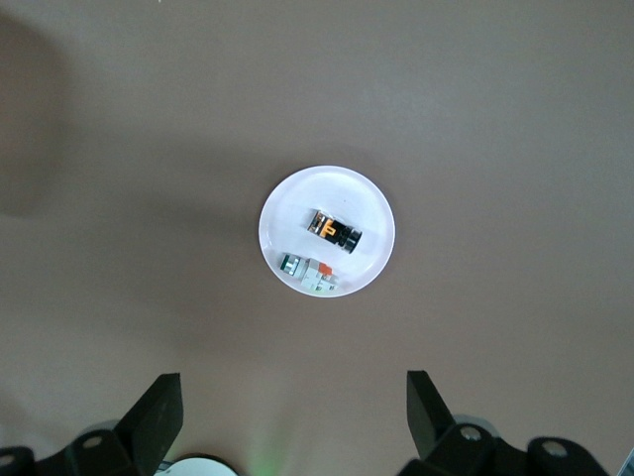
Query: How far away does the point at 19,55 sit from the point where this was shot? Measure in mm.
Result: around 487 millimetres
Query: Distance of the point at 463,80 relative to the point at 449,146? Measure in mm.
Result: around 81 millimetres
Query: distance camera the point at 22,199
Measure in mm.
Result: around 539 millimetres
